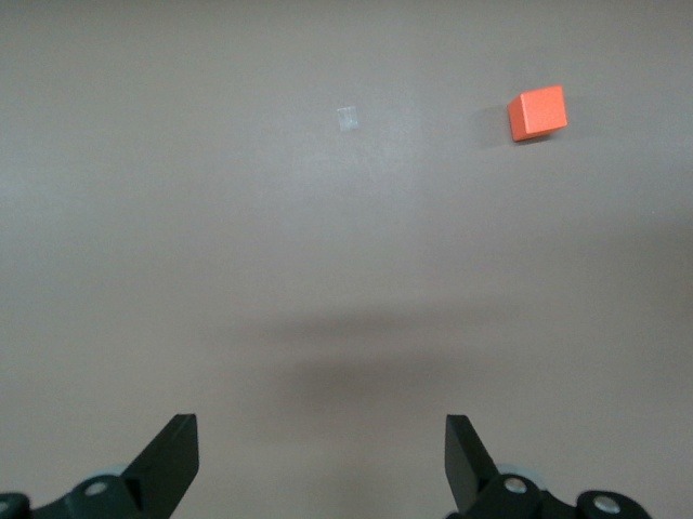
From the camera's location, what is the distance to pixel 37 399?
618mm

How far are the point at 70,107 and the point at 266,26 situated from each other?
0.291 m

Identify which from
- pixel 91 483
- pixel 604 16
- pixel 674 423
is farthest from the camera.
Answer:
pixel 674 423

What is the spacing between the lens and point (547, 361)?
57.8cm

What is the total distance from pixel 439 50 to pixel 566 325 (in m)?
0.407

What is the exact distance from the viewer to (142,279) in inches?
23.28

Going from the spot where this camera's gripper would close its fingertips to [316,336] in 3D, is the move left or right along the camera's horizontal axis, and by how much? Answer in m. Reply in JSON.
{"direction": "left", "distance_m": 0.036}

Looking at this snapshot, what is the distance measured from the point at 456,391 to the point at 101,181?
22.71 inches

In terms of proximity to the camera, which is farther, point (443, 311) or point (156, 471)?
point (443, 311)

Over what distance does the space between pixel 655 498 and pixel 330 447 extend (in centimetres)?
46.7

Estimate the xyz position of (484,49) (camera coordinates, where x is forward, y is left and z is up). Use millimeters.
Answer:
(538, -174, 278)

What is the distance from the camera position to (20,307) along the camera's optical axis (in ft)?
1.980

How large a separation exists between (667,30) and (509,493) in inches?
25.92

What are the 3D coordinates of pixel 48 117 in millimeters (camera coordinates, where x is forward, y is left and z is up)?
(572, 415, 202)

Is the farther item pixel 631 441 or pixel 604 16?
pixel 631 441

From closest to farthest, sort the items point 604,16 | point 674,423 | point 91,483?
1. point 91,483
2. point 604,16
3. point 674,423

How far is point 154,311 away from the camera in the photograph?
596 millimetres

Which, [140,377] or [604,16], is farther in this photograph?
[140,377]

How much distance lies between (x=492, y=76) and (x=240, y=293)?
1.457 feet

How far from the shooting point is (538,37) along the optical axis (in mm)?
533

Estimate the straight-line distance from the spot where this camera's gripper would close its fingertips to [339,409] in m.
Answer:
0.459

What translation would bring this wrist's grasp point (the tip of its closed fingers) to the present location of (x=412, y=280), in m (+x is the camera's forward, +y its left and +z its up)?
(0.410, -0.095, 0.040)

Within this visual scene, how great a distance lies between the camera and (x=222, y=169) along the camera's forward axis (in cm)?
57.0

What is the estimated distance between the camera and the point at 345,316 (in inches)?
22.99

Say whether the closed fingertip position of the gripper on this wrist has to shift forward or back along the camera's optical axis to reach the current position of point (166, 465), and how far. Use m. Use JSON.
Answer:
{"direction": "back", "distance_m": 0.041}

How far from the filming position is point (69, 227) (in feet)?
1.928

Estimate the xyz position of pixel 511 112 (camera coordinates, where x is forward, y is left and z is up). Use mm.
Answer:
(534, -207, 194)
